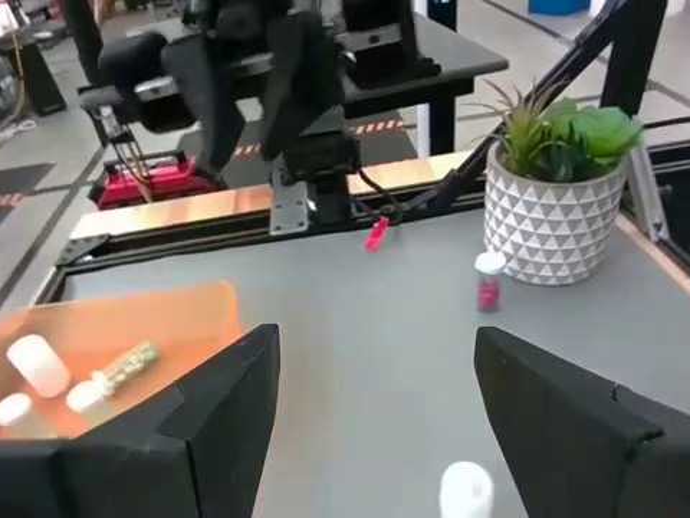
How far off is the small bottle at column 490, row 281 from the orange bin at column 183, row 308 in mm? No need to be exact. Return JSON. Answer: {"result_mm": 312}
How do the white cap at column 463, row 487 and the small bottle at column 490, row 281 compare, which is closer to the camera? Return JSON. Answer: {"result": "white cap"}
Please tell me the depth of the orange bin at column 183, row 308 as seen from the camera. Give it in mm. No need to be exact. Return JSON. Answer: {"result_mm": 478}
